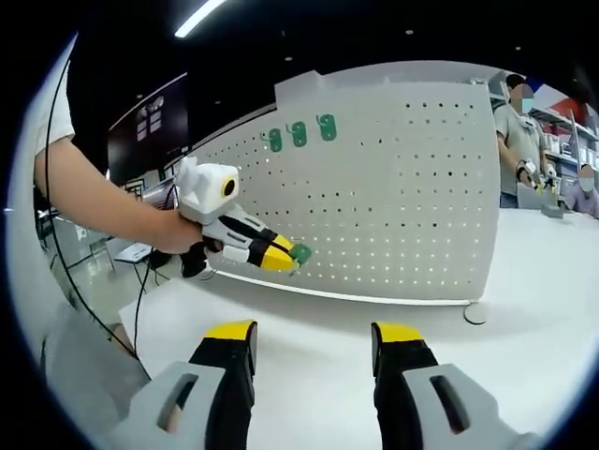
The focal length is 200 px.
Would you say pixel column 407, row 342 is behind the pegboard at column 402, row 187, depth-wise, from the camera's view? No
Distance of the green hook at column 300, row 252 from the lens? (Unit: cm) 24.8
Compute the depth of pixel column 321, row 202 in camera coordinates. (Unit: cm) 33.4
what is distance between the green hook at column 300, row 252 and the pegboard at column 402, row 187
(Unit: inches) 6.9
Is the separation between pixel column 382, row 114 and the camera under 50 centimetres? Yes
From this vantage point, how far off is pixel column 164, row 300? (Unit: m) 0.425
